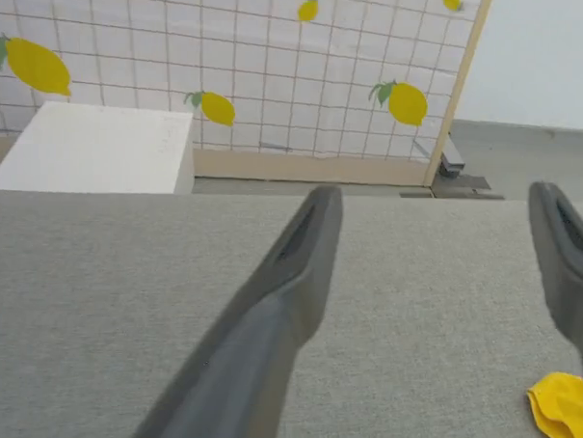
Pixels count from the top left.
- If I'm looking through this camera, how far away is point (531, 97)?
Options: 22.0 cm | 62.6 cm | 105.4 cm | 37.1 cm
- 105.4 cm
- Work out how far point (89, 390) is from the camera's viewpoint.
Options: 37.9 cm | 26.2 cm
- 26.2 cm
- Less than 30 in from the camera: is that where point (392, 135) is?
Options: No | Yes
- No
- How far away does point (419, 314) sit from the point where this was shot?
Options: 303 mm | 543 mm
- 303 mm
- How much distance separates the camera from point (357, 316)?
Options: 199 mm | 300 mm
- 300 mm
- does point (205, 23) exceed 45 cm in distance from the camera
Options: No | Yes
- Yes
